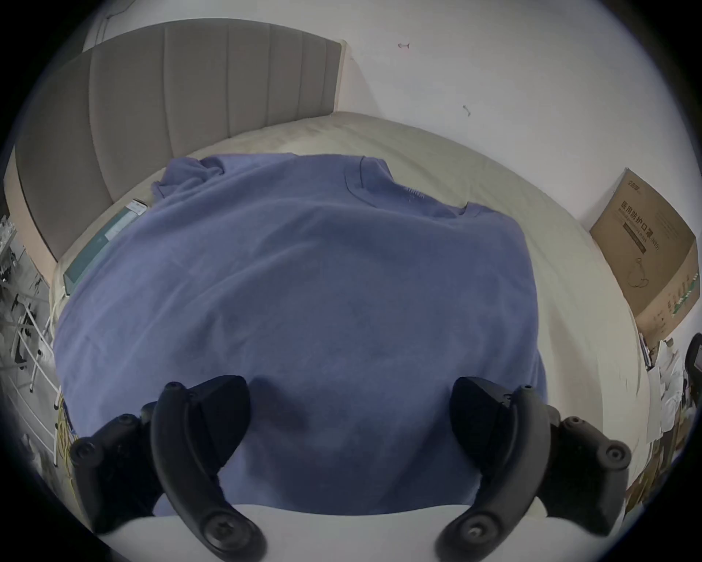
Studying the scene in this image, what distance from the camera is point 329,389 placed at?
10.0 centimetres

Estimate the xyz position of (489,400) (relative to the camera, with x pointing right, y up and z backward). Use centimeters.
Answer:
(5.4, -4.6, -6.1)

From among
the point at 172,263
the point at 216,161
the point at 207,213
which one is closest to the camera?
the point at 172,263

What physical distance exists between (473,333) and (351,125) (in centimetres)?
63.2

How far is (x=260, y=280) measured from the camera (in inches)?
5.28

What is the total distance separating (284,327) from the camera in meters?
0.12

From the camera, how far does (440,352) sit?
0.12 meters

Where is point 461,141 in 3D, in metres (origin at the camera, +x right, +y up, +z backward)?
(0.492, 0.629, -0.704)

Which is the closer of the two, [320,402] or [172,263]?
[320,402]

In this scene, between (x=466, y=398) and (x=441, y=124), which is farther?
(x=441, y=124)

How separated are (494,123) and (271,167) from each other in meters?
0.96

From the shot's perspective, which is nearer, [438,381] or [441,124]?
[438,381]

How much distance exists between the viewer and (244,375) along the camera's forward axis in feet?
0.31

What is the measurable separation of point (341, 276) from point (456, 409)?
0.11 meters

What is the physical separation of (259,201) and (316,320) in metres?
0.15

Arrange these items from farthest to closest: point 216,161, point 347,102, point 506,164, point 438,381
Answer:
point 347,102, point 506,164, point 216,161, point 438,381

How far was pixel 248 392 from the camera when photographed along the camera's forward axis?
3.44 inches

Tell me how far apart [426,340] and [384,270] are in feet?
0.19

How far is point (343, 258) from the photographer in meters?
0.16

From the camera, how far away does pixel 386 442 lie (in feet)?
0.28

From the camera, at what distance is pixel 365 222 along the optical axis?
17.2 cm

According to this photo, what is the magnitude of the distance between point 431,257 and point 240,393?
0.17 metres

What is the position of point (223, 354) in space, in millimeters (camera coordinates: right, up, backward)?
(-73, -41, -99)
